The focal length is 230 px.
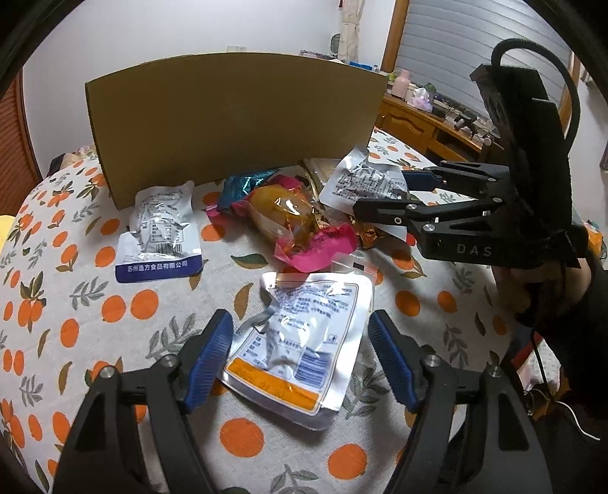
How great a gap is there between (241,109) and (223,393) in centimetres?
20.4

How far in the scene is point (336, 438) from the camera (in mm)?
87

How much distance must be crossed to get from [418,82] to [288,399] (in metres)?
2.07

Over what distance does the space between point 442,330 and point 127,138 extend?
275 mm

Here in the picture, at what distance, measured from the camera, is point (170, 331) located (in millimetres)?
110

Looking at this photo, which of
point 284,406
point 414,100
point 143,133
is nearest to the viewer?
point 284,406

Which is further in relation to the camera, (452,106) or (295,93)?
(452,106)

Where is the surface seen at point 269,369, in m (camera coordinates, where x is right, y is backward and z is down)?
(-0.015, -0.094, 0.052)

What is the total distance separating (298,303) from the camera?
0.12 meters

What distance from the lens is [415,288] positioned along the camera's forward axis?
159mm

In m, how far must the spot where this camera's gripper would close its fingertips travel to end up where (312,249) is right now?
0.04

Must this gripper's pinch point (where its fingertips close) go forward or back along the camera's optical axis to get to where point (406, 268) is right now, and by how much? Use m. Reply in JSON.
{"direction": "forward", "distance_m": 0.041}

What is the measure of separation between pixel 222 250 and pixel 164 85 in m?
0.13

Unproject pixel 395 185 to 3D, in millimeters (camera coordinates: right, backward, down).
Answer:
(76, -175, -55)

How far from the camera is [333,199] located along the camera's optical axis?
0.18m

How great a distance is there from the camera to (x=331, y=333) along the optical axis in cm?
10.4

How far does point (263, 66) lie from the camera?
0.14 meters

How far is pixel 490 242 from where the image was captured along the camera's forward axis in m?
0.09

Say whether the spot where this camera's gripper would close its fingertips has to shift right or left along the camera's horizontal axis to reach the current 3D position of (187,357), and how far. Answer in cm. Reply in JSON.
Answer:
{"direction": "left", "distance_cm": 4.3}

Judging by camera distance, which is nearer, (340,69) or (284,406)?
(284,406)

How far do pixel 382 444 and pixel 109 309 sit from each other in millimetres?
177

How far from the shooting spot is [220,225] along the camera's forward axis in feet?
0.56

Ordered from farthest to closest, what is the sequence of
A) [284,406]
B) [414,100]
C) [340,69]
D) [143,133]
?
[414,100] > [340,69] > [143,133] > [284,406]

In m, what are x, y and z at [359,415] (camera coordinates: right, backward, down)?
(0.030, -0.097, 0.085)

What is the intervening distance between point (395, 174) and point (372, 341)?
140 millimetres

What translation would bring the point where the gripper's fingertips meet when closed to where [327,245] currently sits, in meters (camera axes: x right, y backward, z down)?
(0.017, -0.023, -0.039)

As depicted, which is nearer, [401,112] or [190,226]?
[190,226]
